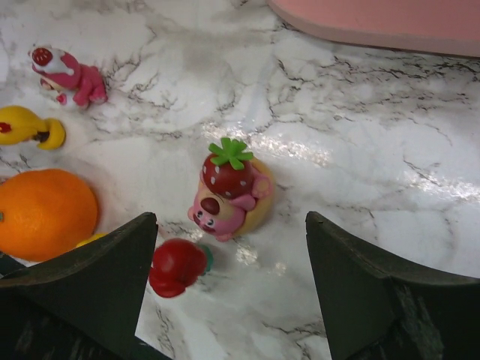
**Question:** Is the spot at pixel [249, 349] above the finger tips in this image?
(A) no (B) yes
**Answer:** A

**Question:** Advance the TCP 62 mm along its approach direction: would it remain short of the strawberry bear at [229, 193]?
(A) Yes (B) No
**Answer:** B

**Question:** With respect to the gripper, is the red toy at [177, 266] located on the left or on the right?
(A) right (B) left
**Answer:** B

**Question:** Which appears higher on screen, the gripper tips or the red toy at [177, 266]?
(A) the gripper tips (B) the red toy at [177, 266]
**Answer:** A

